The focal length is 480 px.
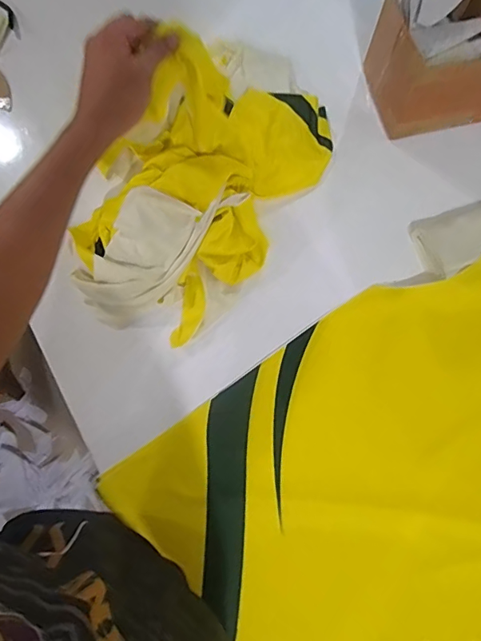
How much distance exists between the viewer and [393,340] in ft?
2.224

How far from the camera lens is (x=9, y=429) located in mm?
1503

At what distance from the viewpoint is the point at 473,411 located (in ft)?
2.178

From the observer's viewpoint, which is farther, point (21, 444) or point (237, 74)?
point (21, 444)

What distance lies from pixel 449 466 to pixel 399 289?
0.248m

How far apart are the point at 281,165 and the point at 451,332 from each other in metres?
0.358

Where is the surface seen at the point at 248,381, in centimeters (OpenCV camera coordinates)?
(1.2, 8.7, 68.7)

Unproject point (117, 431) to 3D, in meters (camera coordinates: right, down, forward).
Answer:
(-0.171, 0.153, 0.669)

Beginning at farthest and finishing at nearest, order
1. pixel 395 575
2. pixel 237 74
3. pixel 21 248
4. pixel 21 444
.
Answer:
pixel 21 444
pixel 237 74
pixel 395 575
pixel 21 248

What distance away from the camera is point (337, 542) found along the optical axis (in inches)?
24.74

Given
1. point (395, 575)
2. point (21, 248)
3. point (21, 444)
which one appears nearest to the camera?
point (21, 248)

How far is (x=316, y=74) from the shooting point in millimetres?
819

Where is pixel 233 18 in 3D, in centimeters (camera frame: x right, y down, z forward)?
(-1.2, -52.7, 84.4)

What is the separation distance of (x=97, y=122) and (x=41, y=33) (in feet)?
1.774

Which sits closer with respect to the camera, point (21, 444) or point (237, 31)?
point (237, 31)

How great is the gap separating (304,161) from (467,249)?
27.7cm

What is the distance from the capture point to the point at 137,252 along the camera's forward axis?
672mm

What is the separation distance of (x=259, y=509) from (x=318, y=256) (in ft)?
1.201

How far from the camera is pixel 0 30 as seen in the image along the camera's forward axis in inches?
32.90

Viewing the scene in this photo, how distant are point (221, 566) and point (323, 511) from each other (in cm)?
14.9

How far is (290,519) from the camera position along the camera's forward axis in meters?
0.637

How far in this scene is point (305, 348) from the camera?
0.696 metres

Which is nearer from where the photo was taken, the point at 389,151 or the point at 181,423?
the point at 181,423
